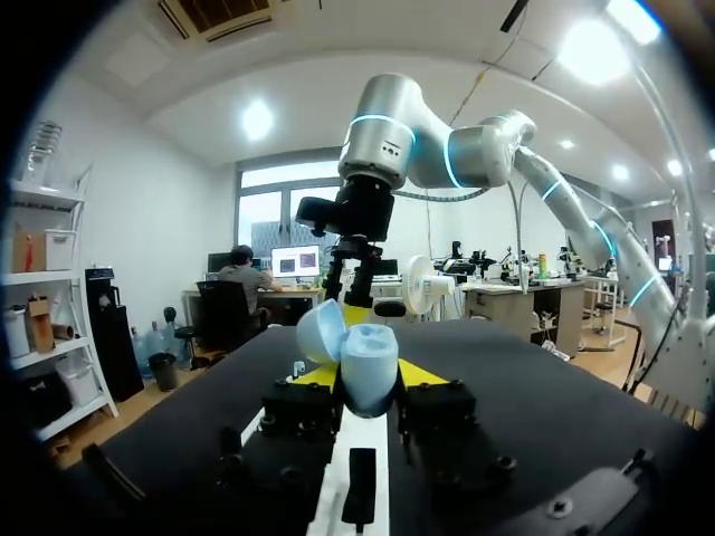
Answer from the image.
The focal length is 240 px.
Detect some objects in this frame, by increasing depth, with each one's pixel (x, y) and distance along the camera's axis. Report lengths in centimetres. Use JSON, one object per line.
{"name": "white fan", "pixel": [423, 290], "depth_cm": 123.3}
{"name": "wooden desk", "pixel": [508, 306], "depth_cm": 133.2}
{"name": "black office chair", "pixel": [227, 323], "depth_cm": 156.8}
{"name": "wooden desk", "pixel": [190, 297], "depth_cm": 198.6}
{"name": "computer monitor", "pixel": [299, 261], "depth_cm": 230.8}
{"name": "computer monitor", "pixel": [216, 262], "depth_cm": 234.1}

